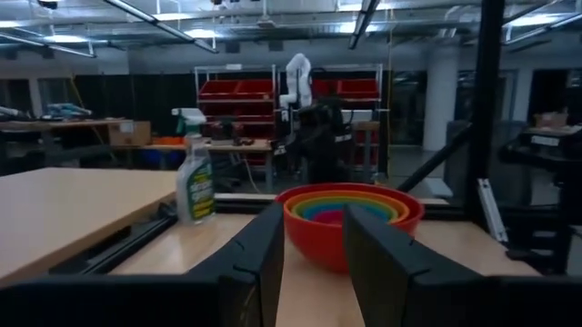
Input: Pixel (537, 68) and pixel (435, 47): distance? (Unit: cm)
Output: I get 165.8cm.
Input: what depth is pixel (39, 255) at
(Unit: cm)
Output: About 49.0cm from the camera.
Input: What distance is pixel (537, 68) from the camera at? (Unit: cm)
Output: I'd say 472.5cm.
